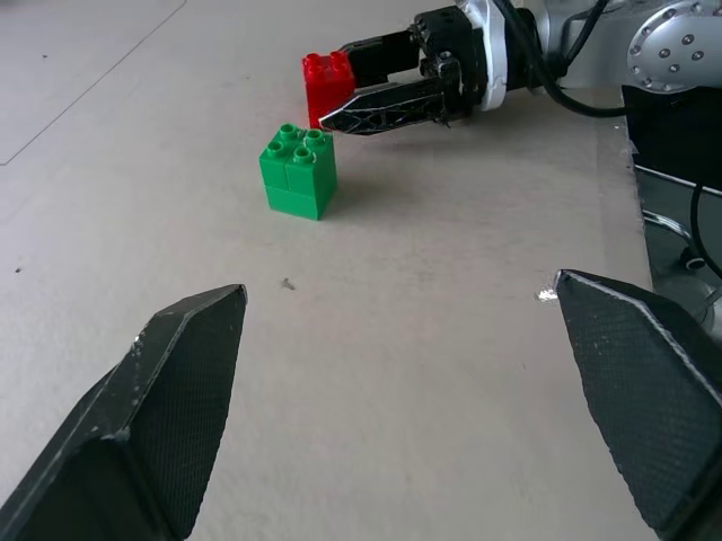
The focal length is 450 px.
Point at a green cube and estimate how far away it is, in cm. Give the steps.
Location: (299, 169)
Edges: (289, 214), (306, 130)
Span in pixels = sqrt((306 - 289)**2 + (214 - 130)**2) = 86 px
Actual span ~ 4.8 cm
Depth = focal length * actual span / span in pixels = 450 * 4.8 / 86 = 25.1 cm
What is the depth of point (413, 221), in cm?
25.7
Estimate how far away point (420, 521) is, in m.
0.162
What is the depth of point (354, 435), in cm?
18.2
